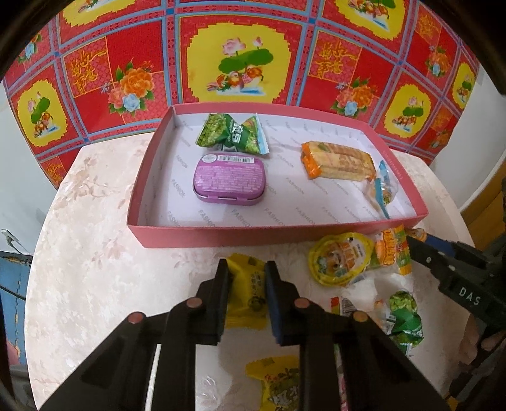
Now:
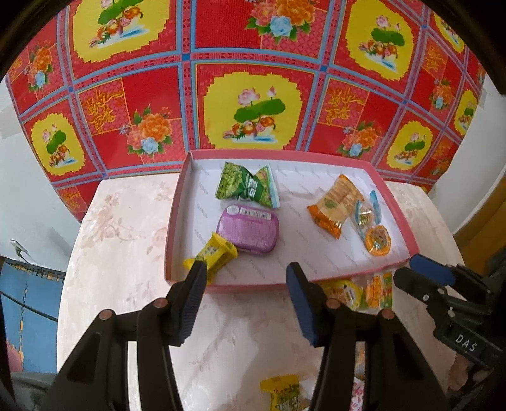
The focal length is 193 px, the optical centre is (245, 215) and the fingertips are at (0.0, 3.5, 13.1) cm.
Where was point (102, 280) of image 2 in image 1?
[70, 240]
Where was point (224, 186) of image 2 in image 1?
[206, 134]
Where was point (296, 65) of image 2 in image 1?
[283, 16]
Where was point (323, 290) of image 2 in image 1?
[325, 244]
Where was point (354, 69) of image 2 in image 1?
[345, 24]
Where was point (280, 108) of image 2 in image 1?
[268, 59]
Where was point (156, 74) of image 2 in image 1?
[140, 29]
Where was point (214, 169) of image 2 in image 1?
[198, 125]
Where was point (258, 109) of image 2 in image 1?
[244, 58]
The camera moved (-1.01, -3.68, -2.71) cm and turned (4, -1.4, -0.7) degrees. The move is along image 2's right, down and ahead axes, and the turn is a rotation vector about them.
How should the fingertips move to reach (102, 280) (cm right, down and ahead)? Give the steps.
Same point in image 1: (70, 240)
Lens distortion: too large to triangulate
Depth ≈ 15.0 cm
Right of the camera ≈ -14.5 cm
Down from the camera ≈ 6.6 cm
From the fingertips = (right, down, depth) - fingertips = (-14.5, 6.6, 15.0) - (0.0, 3.5, 13.1) = (-14.5, 3.1, 1.9) cm
Would the fingertips close on that exact spot? no
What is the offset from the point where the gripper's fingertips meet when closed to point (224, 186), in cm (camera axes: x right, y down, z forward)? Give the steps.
Same point in image 1: (206, 134)
Lens distortion: too large to triangulate
Depth ≈ 21.4 cm
Right of the camera = (x - centre x) × depth / focal length = (224 - 245) × 21.4 / 193 = -2.3 cm
Down from the camera = (y - centre y) × depth / focal length = (186 - 215) × 21.4 / 193 = -3.2 cm
From the fingertips = (right, down, depth) - fingertips = (-2.3, -3.2, 21.4) - (0.0, 3.5, 13.1) = (-2.3, -6.7, 8.3) cm
Would the fingertips close on that exact spot? no
